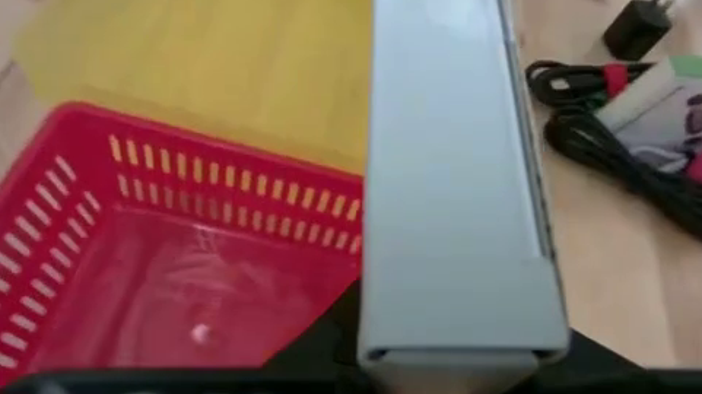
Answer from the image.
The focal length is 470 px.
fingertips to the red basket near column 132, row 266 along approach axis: 9.4 centimeters
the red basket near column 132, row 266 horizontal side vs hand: left
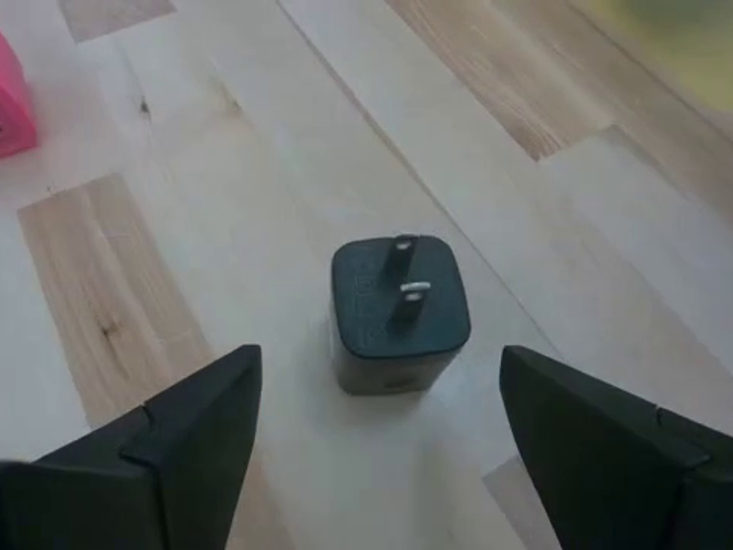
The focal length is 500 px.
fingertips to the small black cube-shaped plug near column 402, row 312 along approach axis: 0.8 centimeters
